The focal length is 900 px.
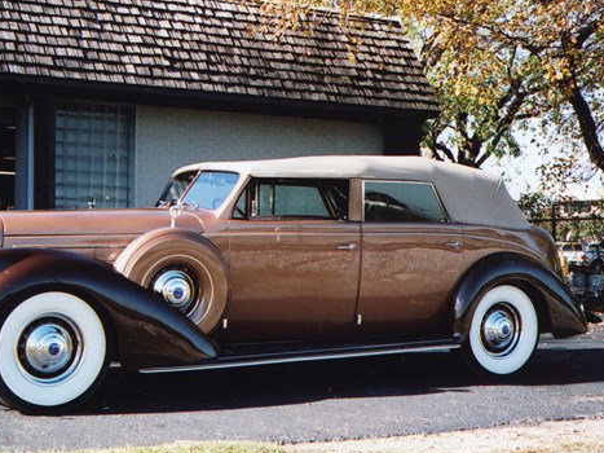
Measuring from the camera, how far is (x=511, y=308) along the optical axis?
7548 mm

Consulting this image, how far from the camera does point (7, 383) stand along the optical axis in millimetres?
5586

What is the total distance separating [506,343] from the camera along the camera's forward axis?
24.7 ft

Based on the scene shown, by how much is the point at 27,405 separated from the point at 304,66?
8.79m

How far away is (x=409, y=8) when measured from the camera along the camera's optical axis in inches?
793

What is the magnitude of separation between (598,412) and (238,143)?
8.34 m

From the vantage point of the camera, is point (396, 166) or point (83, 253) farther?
point (396, 166)

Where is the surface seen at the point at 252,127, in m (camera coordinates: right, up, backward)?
(-0.75, 1.50, -13.69)

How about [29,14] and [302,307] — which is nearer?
[302,307]

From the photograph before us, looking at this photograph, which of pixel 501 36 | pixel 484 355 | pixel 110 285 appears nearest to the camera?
pixel 110 285

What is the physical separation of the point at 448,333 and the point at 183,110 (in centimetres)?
694

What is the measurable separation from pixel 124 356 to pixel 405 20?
61.2ft

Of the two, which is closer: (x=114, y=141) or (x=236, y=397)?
(x=236, y=397)

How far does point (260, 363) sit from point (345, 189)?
163 centimetres

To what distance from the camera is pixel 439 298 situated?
7.37m

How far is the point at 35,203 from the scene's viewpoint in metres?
12.0

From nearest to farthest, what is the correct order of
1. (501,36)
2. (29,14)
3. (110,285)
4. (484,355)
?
1. (110,285)
2. (484,355)
3. (29,14)
4. (501,36)

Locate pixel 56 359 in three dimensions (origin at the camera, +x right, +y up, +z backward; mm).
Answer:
(-1613, -870, -5787)

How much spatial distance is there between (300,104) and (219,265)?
6.97 m

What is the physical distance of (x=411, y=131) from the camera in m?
14.6

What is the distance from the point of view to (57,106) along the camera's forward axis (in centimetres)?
1230

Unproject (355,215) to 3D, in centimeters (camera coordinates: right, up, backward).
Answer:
(42, 9, -711)

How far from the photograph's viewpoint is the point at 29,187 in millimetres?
12222
